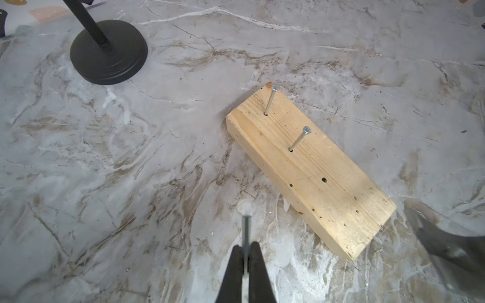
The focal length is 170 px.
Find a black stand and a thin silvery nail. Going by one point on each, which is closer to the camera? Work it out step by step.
Black stand: pixel (108, 54), depth ~ 25.8 cm
Thin silvery nail: pixel (245, 228), depth ~ 10.6 cm
Depths: 10.6 < 25.8
Closer: thin silvery nail
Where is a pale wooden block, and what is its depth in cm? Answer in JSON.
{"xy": [315, 177], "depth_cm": 18.8}
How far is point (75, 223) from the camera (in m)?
0.206
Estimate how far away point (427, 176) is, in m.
0.231
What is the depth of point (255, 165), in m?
0.231
